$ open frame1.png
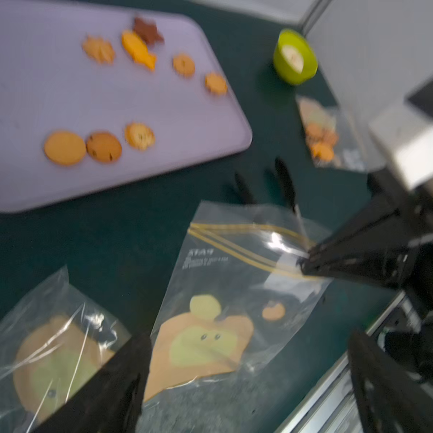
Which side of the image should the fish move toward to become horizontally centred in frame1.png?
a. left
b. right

b

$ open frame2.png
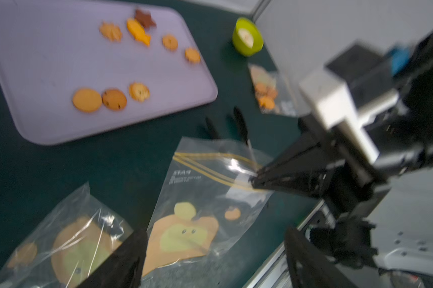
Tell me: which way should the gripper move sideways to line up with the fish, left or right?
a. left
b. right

a

